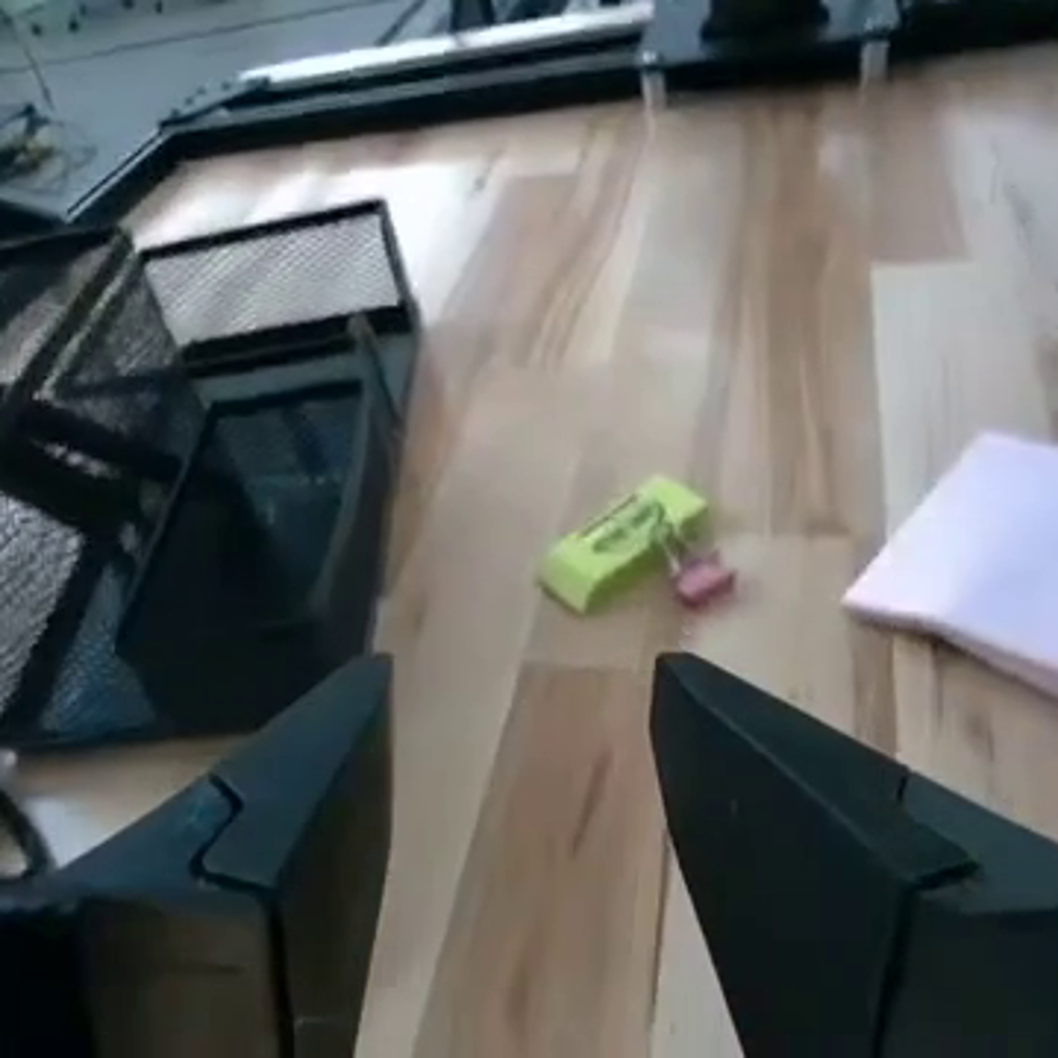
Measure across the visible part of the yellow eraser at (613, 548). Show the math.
Actual span ≈ 5.1 cm
Edges: (549, 594), (696, 491)
Span in the image = sqrt((696 - 549)^2 + (594 - 491)^2) = 179 px
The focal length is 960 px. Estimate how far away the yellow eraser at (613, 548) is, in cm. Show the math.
Distance from the camera = focal length * actual span / span in the image = 960 * 5.1 / 179 = 27.4 cm
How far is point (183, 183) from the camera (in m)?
0.592
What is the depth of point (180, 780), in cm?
24.4
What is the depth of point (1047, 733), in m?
0.200
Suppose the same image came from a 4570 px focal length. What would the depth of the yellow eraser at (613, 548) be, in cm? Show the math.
Distance from the camera = focal length * actual span / span in the image = 4570 * 5.1 / 179 = 130.2 cm
